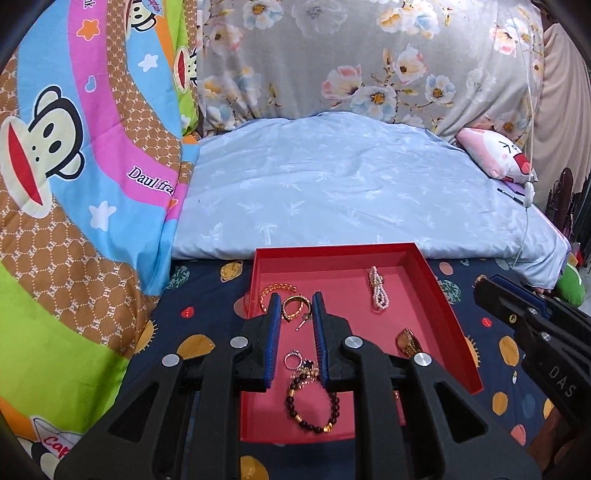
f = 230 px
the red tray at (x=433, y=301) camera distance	10.2 inches
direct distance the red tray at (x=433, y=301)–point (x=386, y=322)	2.8 inches
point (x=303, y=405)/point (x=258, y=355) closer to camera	point (x=258, y=355)
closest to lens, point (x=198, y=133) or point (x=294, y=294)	point (x=294, y=294)
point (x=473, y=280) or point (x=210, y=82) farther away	point (x=210, y=82)
